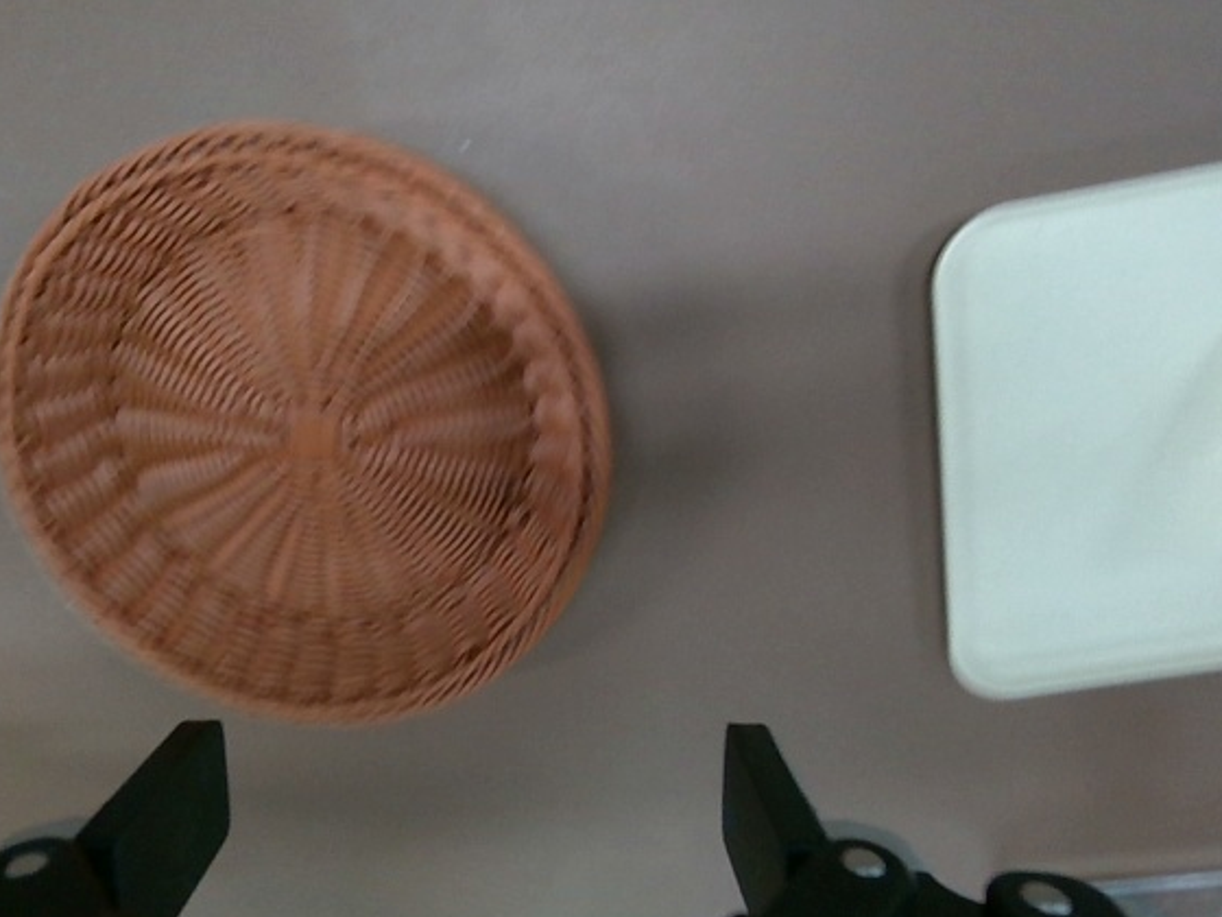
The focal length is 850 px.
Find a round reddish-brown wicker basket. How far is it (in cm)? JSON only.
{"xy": [300, 409], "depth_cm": 43.3}
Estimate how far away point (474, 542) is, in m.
0.45
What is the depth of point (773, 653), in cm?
48.1
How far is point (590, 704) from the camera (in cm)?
49.7
